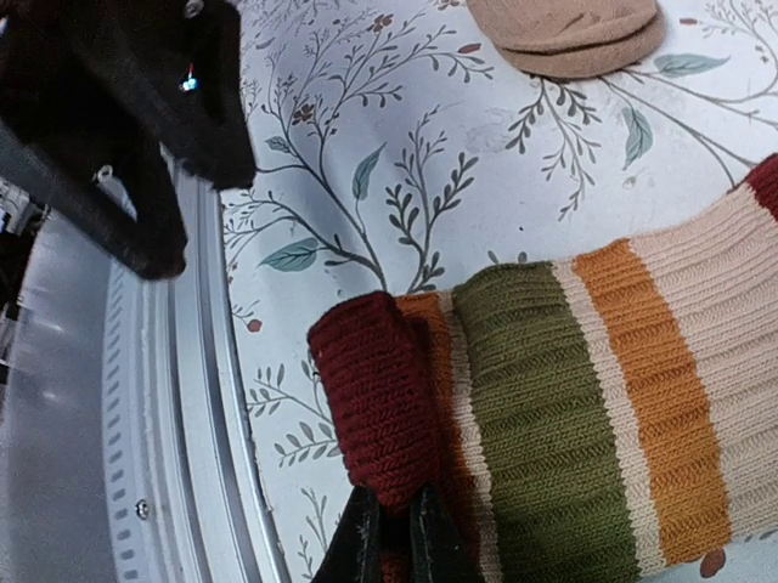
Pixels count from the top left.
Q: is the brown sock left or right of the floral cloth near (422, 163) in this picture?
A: right
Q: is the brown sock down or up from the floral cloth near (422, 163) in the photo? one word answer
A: up
